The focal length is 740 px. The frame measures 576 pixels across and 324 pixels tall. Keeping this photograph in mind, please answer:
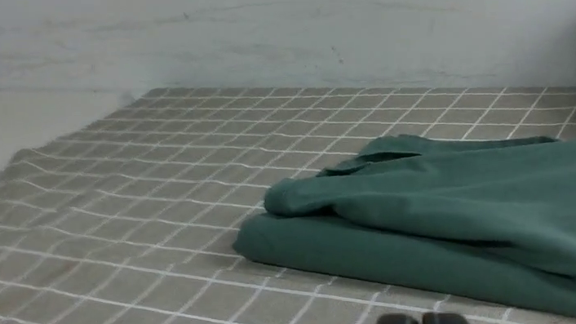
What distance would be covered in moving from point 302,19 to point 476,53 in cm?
25.0

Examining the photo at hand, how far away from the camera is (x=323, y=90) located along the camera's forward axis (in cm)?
102.2

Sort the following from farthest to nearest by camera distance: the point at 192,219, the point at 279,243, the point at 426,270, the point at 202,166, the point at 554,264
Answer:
the point at 202,166 → the point at 192,219 → the point at 279,243 → the point at 426,270 → the point at 554,264

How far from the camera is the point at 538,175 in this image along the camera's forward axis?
0.532 m

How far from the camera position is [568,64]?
31.11 inches

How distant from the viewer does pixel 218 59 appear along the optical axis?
1117 millimetres

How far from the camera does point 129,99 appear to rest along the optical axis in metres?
1.230

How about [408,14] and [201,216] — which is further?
[408,14]

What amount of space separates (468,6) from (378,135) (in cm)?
18.3

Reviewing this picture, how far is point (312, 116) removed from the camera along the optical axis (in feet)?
3.079

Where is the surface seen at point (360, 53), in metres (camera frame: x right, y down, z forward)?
(0.093, -0.141, 0.959)

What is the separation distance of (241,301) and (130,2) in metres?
0.698

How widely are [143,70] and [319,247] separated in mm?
726

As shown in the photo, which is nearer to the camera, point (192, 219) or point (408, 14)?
point (192, 219)

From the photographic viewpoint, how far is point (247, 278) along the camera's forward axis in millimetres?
612

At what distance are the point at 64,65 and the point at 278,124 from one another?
513 millimetres

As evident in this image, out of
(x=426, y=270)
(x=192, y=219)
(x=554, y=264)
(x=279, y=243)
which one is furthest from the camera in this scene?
(x=192, y=219)

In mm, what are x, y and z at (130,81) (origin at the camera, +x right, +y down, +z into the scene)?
(-246, -128, 1228)

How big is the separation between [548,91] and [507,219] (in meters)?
0.388

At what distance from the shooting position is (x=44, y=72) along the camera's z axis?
4.359 feet

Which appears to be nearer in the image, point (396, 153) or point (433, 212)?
point (433, 212)

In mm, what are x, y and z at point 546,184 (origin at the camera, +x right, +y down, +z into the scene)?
(187, 17, 520)

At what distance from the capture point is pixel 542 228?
0.458m
